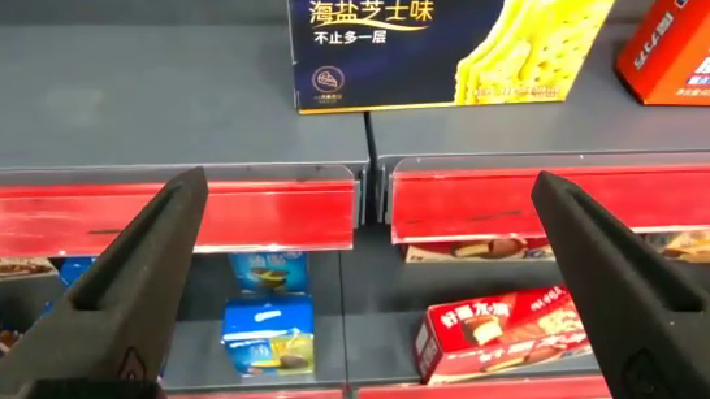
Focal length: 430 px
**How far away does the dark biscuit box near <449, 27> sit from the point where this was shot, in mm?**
211mm

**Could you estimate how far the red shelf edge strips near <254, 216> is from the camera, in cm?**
22.3cm

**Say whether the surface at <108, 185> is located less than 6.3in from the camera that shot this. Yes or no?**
no

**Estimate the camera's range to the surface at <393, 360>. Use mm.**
560mm

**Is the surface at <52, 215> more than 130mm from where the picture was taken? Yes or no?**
yes

